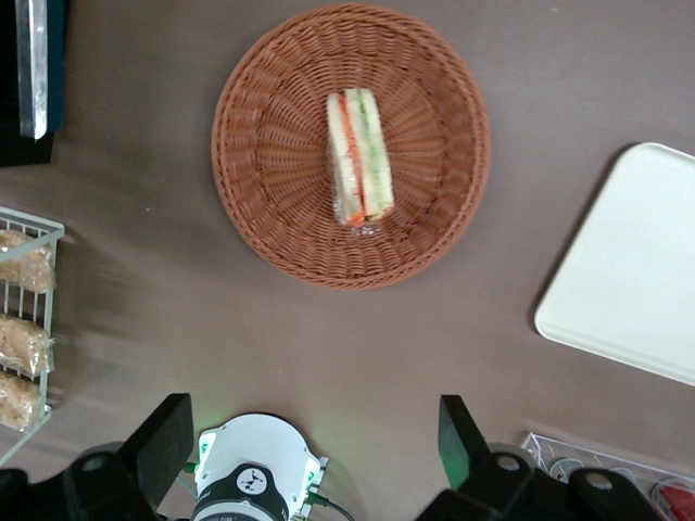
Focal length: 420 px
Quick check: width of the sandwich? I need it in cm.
5.6 centimeters.
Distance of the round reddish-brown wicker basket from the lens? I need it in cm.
49.9 centimeters.
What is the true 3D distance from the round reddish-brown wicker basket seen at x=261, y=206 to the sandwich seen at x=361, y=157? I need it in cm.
14.9 centimeters.
